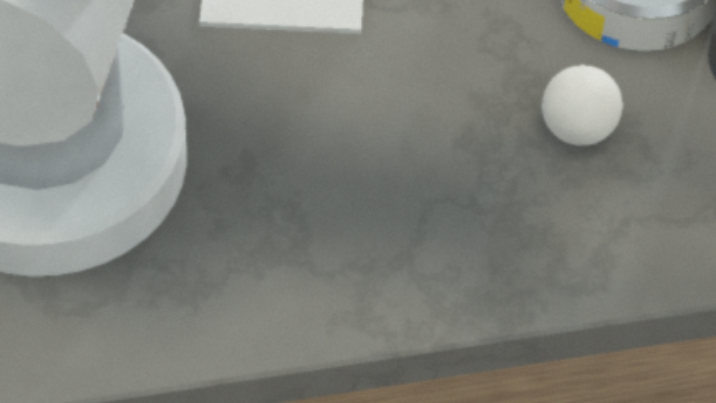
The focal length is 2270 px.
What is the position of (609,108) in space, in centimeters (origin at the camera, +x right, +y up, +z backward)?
(12.4, 4.6, -112.8)

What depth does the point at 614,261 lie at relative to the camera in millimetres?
1114

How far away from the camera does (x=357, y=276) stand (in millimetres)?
1105

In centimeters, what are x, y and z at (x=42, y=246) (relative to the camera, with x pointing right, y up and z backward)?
(-15.0, -2.1, -107.5)

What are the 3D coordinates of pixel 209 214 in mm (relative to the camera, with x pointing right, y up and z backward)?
(-74, -7, -1124)

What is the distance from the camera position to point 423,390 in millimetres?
2020

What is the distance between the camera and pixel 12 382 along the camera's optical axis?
106.5 centimetres

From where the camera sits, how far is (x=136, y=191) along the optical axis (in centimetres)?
108.8

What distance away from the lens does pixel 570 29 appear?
1.20 meters

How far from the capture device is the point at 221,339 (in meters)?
1.08

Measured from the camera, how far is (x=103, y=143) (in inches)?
42.71

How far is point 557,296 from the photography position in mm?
1102
